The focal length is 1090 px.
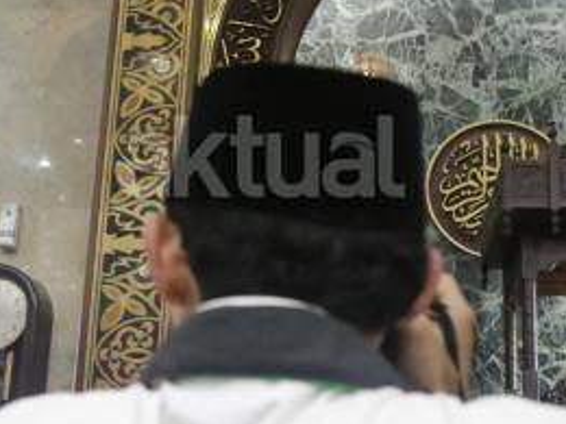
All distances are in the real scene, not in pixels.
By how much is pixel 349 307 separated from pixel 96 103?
141 inches

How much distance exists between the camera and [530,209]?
14.3 feet

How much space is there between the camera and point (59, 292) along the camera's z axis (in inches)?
167

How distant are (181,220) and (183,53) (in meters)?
3.31

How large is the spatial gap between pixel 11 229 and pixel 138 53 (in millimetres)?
860

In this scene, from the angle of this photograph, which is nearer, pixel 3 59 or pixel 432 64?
pixel 3 59

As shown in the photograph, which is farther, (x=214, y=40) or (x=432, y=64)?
(x=432, y=64)

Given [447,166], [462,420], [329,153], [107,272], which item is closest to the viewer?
[462,420]

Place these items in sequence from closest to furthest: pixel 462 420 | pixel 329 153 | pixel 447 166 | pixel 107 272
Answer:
pixel 462 420 < pixel 329 153 < pixel 107 272 < pixel 447 166

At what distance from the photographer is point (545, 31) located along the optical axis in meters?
6.94

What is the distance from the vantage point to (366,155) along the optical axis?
110 cm

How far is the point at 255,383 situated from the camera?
0.93 metres

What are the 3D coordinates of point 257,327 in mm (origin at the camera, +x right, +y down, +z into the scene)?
(-22, 100, 952)

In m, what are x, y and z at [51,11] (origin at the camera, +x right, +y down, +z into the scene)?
(-0.99, -0.85, 4.60)

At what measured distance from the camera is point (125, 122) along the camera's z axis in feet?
14.0

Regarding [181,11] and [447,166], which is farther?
[447,166]

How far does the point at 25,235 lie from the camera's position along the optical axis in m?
4.32

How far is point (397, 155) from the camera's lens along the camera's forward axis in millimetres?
1122

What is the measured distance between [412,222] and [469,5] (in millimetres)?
6207

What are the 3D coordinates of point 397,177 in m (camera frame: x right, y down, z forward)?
(0.11, -0.04, 1.09)

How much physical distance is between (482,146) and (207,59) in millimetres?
2819

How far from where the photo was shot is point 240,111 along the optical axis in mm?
1116

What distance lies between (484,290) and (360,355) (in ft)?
16.9
